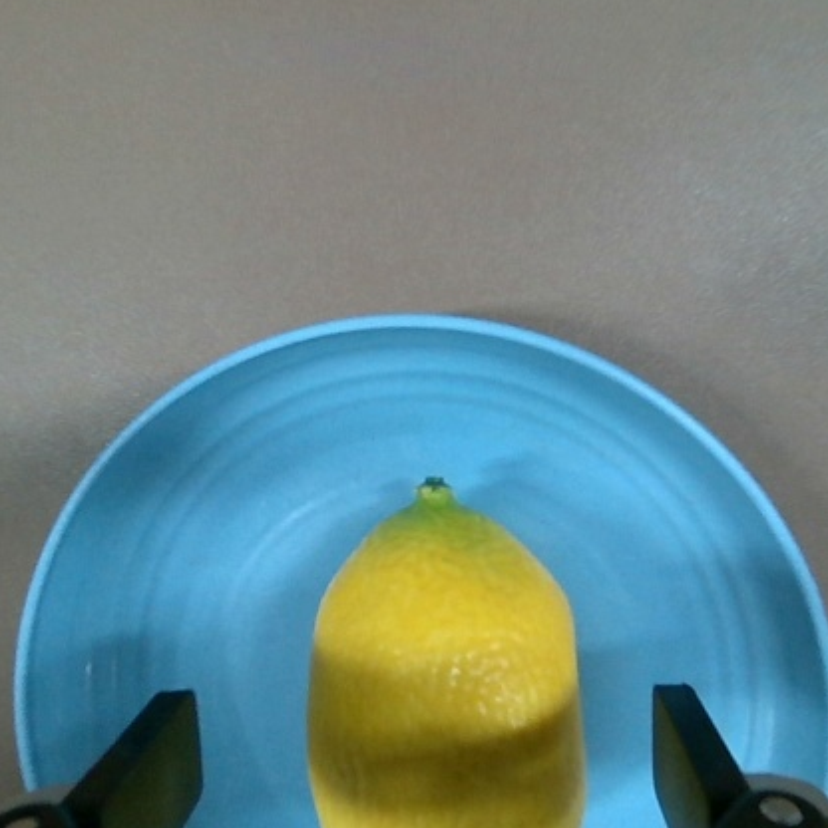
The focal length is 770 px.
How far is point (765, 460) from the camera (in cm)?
19.5
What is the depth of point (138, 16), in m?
0.196
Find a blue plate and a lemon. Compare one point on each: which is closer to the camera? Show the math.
Blue plate: at (196, 532), depth ≈ 19.5 cm
Lemon: at (444, 703), depth ≈ 14.1 cm
Depths: 14.1 < 19.5
Closer to the camera: lemon
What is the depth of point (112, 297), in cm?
20.4
